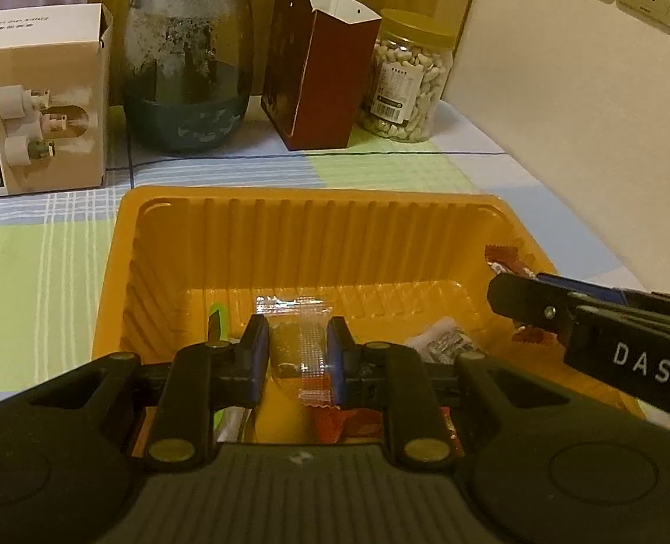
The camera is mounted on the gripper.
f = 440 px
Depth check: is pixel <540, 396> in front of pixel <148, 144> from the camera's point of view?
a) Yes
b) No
a

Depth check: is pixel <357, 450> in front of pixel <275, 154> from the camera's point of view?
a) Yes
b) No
a

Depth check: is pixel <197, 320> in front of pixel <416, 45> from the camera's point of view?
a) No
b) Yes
b

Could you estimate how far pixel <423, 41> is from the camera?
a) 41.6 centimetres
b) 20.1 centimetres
a

